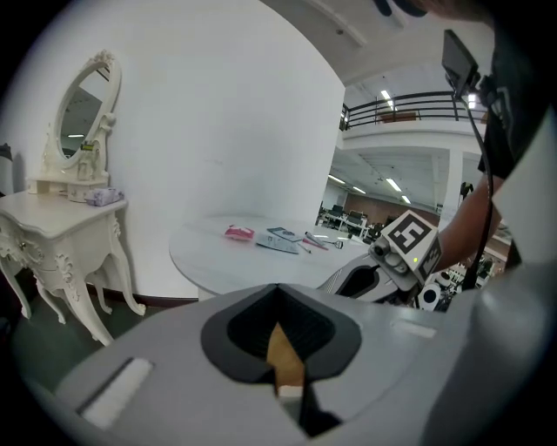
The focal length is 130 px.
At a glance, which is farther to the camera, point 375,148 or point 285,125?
point 375,148

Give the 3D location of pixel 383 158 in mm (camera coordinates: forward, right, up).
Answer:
(2739, 2819, 1718)

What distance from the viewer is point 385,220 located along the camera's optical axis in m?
5.265

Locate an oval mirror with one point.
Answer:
(82, 109)

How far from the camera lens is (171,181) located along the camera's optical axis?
0.538 meters

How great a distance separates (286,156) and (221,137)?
39.7 cm

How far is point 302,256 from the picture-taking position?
42.0cm

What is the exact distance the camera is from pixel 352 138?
2.446 meters

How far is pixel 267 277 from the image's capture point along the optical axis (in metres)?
0.277

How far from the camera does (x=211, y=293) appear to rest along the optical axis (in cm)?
19.9

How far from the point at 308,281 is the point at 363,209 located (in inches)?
284.30

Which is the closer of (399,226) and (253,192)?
(399,226)

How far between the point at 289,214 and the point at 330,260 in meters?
0.524

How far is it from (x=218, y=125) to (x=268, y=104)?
1.053 ft

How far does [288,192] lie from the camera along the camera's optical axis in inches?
33.70

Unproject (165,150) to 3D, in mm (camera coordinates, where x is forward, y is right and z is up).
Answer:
(478, -543, 357)

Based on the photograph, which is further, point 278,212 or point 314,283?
point 278,212

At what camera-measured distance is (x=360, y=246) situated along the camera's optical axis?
2.318ft
